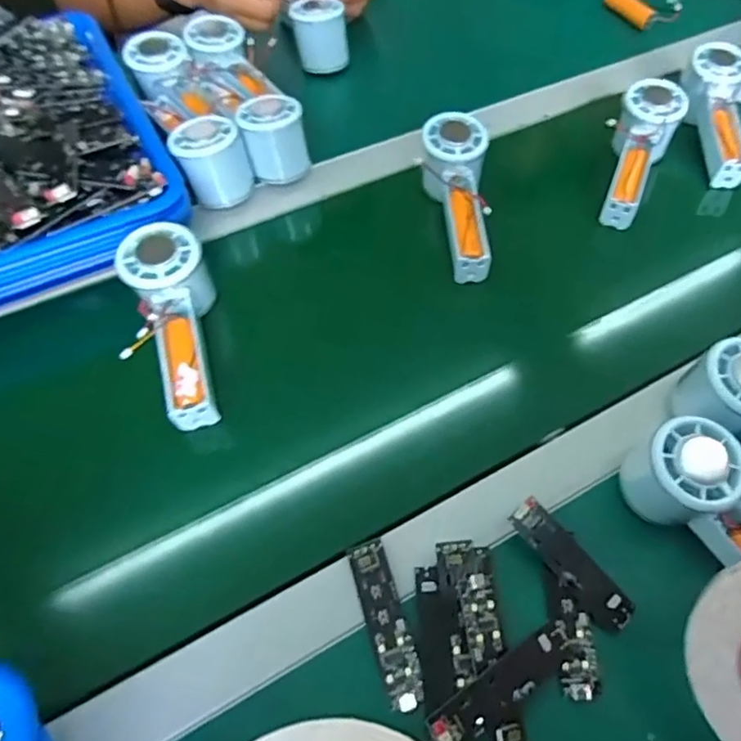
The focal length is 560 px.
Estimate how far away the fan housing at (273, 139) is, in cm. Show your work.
Edges: (261, 95), (293, 183)
Actual size ≈ 8.6 cm
Apparent size = sqrt((293 - 261)^2 + (183 - 95)^2) = 94 px
Depth = focal length * actual size / apparent size = 560 * 8.6 / 94 = 51.2 cm
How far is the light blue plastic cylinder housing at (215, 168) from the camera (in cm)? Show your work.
Edges: (192, 118), (236, 206)
Actual size ≈ 8.7 cm
Apparent size = sqrt((236 - 192)^2 + (206 - 118)^2) = 98 px
Depth = focal length * actual size / apparent size = 560 * 8.7 / 98 = 49.7 cm
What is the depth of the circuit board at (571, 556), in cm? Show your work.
Edges: (518, 506), (625, 626)
Actual size ≈ 9.8 cm
Apparent size = sqrt((625 - 518)^2 + (626 - 506)^2) = 161 px
Depth = focal length * actual size / apparent size = 560 * 9.8 / 161 = 34.1 cm
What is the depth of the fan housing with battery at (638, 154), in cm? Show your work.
Edges: (671, 80), (600, 225)
Actual size ≈ 15.3 cm
Apparent size = sqrt((671 - 600)^2 + (225 - 80)^2) = 161 px
Depth = focal length * actual size / apparent size = 560 * 15.3 / 161 = 53.2 cm
